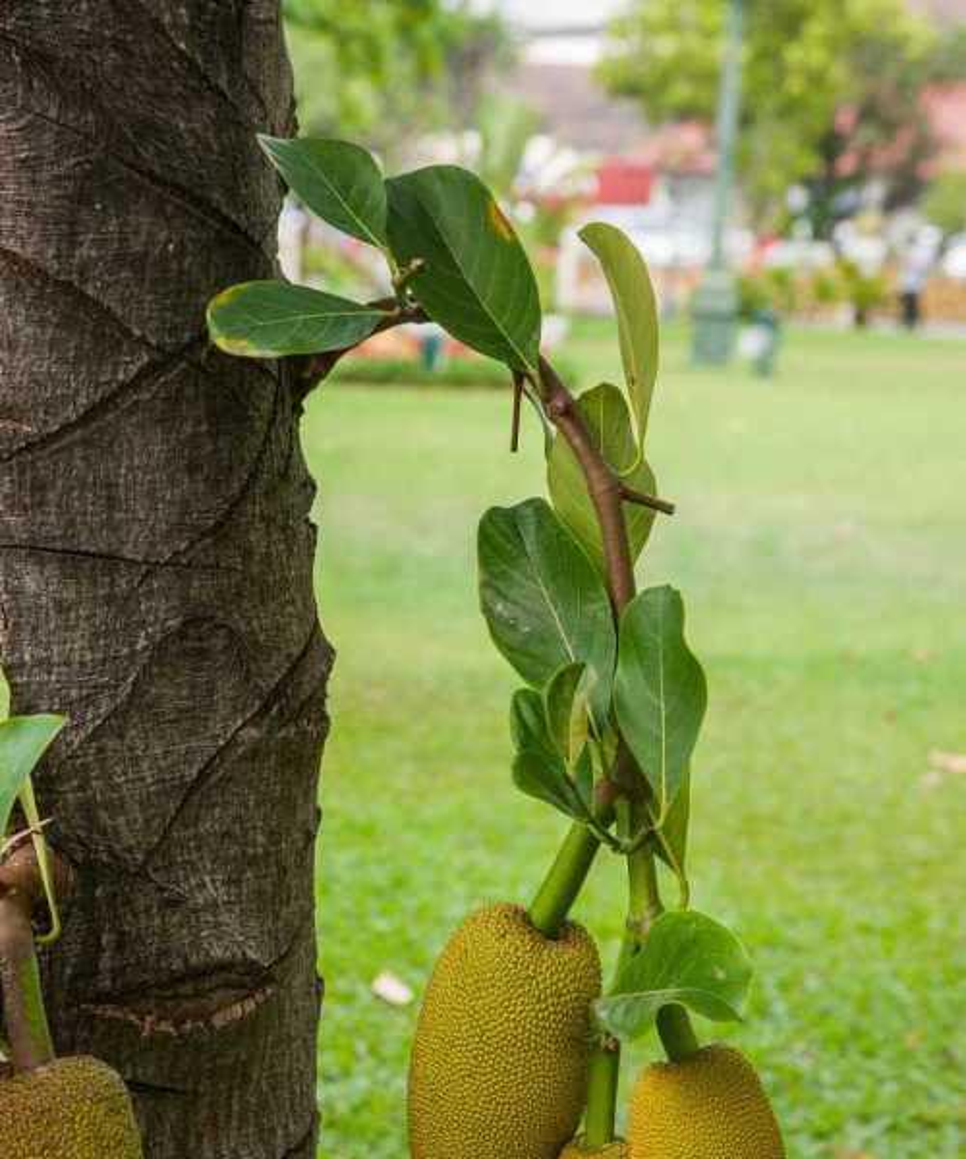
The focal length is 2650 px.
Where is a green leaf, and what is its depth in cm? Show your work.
Position in the image: (545, 599)
Opposite edges: (499, 508), (605, 723)
Apparent span = sqrt((605 - 499)**2 + (723 - 508)**2) = 240 px
Physical span ~ 12.3 cm
Distance from the camera = focal length * physical span / apparent span = 2650 * 12.3 / 240 = 135.8 cm
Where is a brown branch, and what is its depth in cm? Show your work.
Position in the image: (596, 483)
Opposite edges: (543, 358), (632, 597)
Apparent span = sqrt((632 - 543)**2 + (597 - 358)**2) = 255 px
Physical span ~ 12.8 cm
Distance from the camera = focal length * physical span / apparent span = 2650 * 12.8 / 255 = 133.0 cm
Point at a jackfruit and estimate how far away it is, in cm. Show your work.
Position in the image: (704, 1111)
Opposite edges: (630, 1107), (773, 1113)
Apparent span = sqrt((773 - 630)**2 + (1113 - 1107)**2) = 143 px
Physical span ~ 7.0 cm
Distance from the camera = focal length * physical span / apparent span = 2650 * 7.0 / 143 = 129.7 cm
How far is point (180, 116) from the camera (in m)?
1.317
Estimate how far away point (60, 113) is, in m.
1.294
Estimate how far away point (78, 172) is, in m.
1.297
